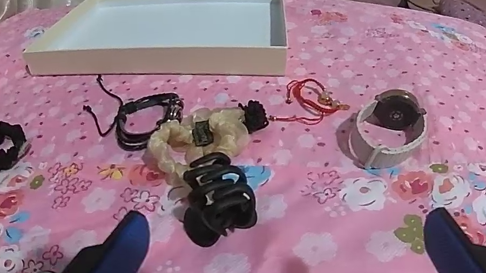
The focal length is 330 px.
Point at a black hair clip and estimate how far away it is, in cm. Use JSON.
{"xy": [222, 203], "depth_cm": 17.2}
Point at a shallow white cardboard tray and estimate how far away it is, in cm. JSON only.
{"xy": [204, 27], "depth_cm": 45.2}
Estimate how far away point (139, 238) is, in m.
0.10
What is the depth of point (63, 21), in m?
0.40
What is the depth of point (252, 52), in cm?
34.0
